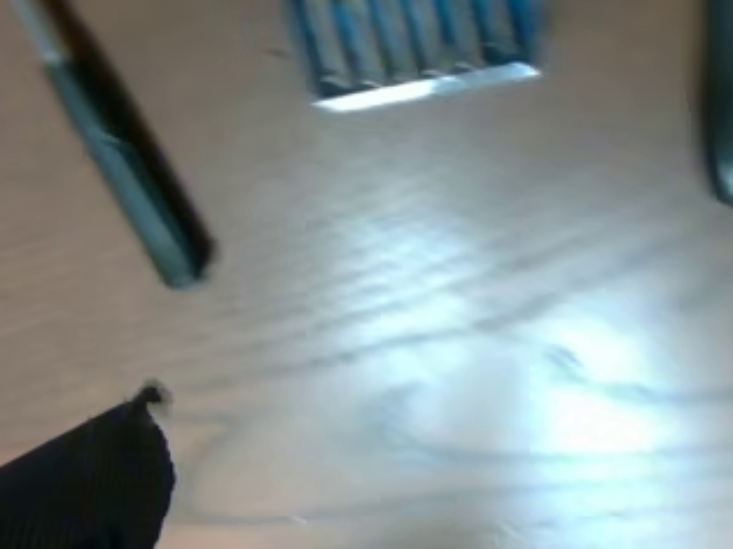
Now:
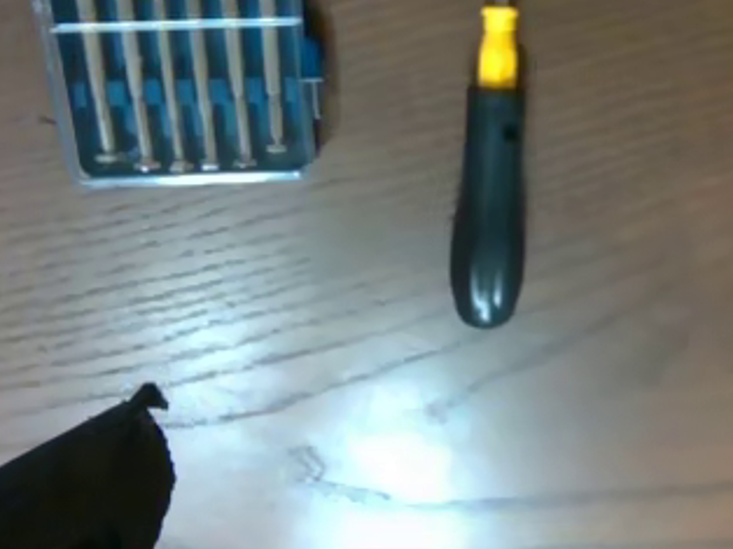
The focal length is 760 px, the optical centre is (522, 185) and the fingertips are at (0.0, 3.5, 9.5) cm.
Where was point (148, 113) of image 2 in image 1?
[370, 26]
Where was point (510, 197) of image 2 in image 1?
out of view
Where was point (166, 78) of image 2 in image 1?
out of view
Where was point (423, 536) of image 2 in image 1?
[677, 426]
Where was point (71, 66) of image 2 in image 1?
out of view
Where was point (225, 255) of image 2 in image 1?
[460, 164]
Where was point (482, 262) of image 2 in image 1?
[731, 136]
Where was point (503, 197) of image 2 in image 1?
out of view
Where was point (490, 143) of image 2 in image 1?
[730, 3]
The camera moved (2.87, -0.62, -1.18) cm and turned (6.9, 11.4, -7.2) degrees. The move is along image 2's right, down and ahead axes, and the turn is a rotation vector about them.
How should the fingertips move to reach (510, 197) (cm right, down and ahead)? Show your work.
Same point in image 1: out of view, so can't triangulate
Depth: about 22.9 cm
Right of the camera = (x - centre x) * depth / focal length = (510 - 522) * 22.9 / 760 = -0.4 cm
Down from the camera = (y - centre y) * depth / focal length = (197 - 185) * 22.9 / 760 = 0.4 cm
Offset = (right, down, depth) - fingertips = (-0.4, 0.4, 22.9) - (0.0, 3.5, 9.5) = (-0.4, -3.1, 13.4) cm
Would the fingertips close on that exact spot? no
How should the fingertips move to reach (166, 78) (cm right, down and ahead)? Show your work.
Same point in image 1: out of view, so can't triangulate
Depth: about 21.7 cm
Right of the camera = (x - centre x) * depth / focal length = (166 - 522) * 21.7 / 760 = -10.2 cm
Down from the camera = (y - centre y) * depth / focal length = (78 - 185) * 21.7 / 760 = -3.1 cm
Offset = (right, down, depth) - fingertips = (-10.2, -3.1, 21.7) - (0.0, 3.5, 9.5) = (-10.2, -6.6, 12.2) cm
Would the fingertips close on that exact spot? no
